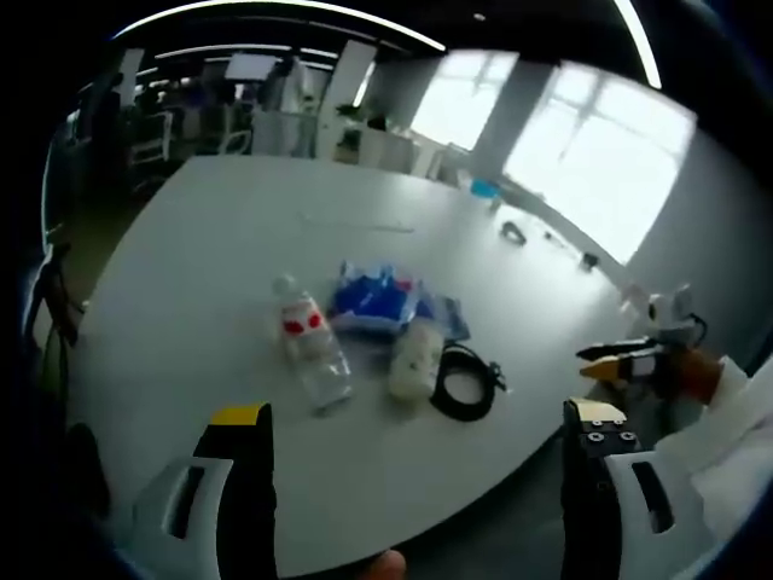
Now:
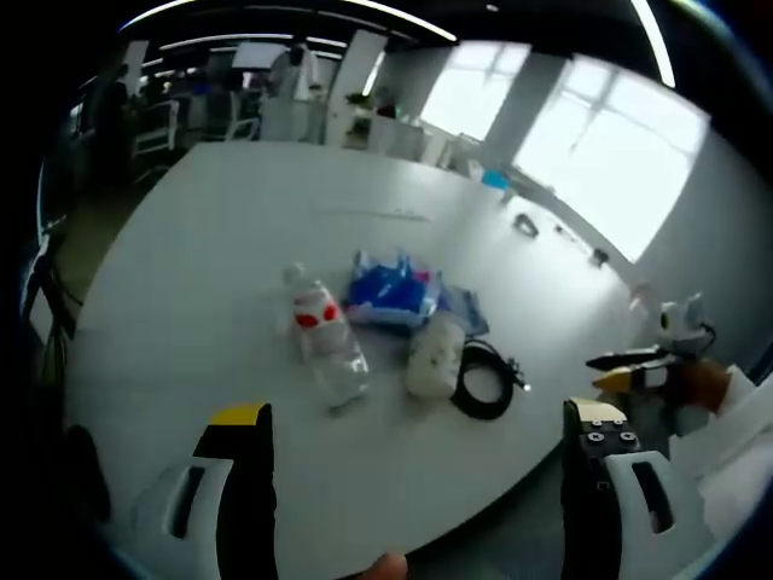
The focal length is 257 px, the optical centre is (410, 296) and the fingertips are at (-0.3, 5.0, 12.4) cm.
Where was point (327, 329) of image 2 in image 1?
[312, 336]
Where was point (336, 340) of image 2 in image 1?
[321, 345]
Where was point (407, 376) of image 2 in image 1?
[389, 379]
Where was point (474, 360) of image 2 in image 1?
[455, 364]
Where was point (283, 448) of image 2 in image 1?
[280, 448]
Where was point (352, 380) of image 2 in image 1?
[336, 383]
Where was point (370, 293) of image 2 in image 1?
[352, 302]
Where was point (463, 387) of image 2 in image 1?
[443, 389]
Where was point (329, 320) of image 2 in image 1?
[314, 328]
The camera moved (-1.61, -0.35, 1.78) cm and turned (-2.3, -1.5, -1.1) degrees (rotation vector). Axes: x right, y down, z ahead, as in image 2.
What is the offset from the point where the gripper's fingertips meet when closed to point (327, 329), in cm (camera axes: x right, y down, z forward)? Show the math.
In image 1: (312, 336)
Lens distortion: small
With the camera's turn undone = (312, 336) rotated by (2.3, 1.5, 1.1) degrees = (319, 323)
Disparity in x = 319 - 327 = -8 px, too small to triangulate
Estimated depth ≈ 24.0 cm
Right of the camera ≈ -8.1 cm
Down from the camera ≈ 3.2 cm
From the fingertips = (right, down, depth) - fingertips = (-8.1, 3.2, 24.0) - (-0.3, 5.0, 12.4) = (-7.8, -1.8, 11.6) cm
Between the fingers? no
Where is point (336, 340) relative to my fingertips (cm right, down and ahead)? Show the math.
In image 1: (321, 345)
Lens distortion: small
With the camera's turn undone = (321, 345) rotated by (2.3, 1.5, 1.1) degrees = (328, 332)
Disparity in x = 328 - 336 = -8 px, too small to triangulate
Estimated depth ≈ 24.3 cm
Right of the camera ≈ -7.3 cm
Down from the camera ≈ 4.3 cm
From the fingertips = (right, down, depth) - fingertips = (-7.3, 4.3, 24.3) - (-0.3, 5.0, 12.4) = (-7.0, -0.7, 11.9) cm
Between the fingers? no
